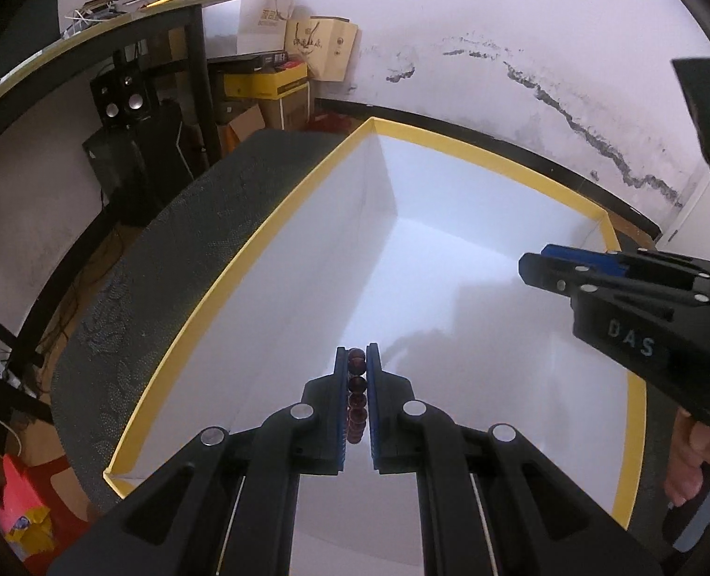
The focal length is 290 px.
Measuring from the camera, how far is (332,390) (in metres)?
0.09

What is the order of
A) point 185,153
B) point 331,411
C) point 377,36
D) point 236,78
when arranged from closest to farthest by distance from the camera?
point 331,411
point 185,153
point 236,78
point 377,36

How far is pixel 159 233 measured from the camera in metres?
0.27

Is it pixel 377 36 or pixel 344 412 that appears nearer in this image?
pixel 344 412

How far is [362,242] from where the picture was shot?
0.904 feet

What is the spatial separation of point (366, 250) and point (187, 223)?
209 millimetres

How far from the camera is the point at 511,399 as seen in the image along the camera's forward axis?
0.20m

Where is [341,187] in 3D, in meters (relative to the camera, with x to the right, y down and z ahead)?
(-0.011, -0.080, 0.219)

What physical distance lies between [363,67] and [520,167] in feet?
4.67

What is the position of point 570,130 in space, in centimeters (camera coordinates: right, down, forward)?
(115.3, -83.0, 102.6)

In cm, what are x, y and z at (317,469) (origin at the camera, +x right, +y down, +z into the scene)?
(-1.0, 5.0, 6.7)

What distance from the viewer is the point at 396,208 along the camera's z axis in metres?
0.29

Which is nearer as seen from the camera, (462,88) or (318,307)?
(318,307)

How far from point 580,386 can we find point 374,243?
10.02 inches

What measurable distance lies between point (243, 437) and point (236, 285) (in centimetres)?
8.0

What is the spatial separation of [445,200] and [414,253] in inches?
2.41

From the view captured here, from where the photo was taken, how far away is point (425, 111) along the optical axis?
1.28m

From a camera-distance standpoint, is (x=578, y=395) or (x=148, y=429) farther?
(x=578, y=395)

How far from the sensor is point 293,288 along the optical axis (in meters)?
0.20

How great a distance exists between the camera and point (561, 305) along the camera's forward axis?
24.8 cm

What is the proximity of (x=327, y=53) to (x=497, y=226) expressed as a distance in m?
1.29

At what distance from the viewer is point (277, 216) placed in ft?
0.48

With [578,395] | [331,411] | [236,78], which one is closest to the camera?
[331,411]
